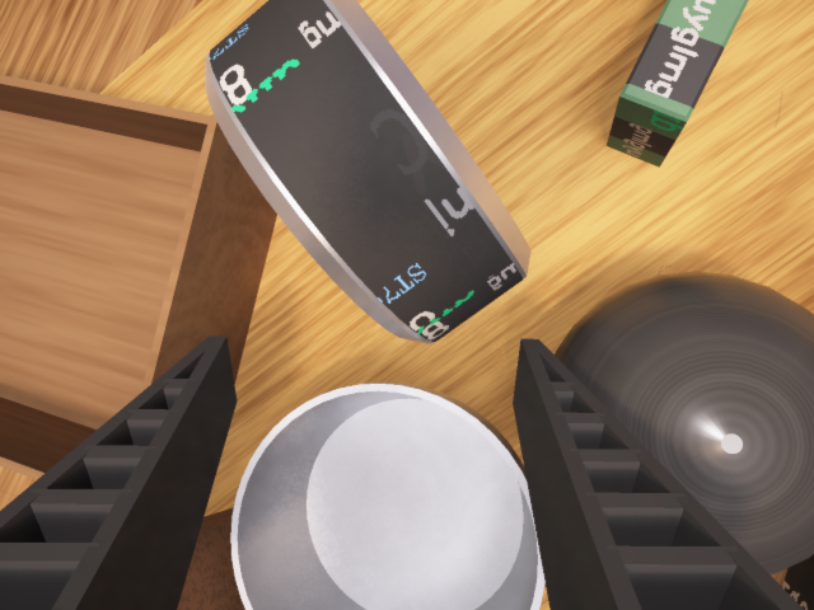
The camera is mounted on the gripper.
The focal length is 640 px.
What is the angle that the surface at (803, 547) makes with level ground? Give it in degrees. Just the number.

49

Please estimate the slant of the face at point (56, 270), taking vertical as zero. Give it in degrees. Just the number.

90

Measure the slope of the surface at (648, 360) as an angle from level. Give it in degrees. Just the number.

37

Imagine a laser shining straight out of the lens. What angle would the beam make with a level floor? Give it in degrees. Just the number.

77

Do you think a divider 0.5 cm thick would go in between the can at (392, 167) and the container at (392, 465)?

Yes.

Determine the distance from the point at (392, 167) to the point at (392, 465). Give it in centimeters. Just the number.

10.6

